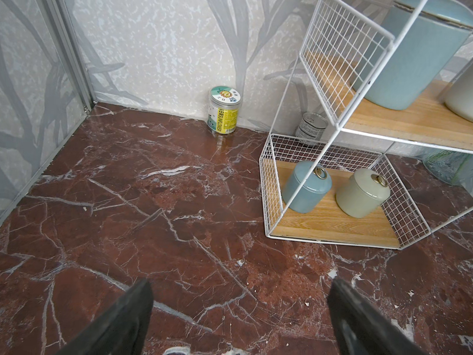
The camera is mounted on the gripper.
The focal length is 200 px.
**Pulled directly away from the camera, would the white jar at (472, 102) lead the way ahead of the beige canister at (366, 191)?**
No.

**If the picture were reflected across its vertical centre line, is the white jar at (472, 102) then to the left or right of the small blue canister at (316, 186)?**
Left.

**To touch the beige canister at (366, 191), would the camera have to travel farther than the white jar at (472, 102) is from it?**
Yes.

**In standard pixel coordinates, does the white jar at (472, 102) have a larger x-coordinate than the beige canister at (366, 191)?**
Yes.

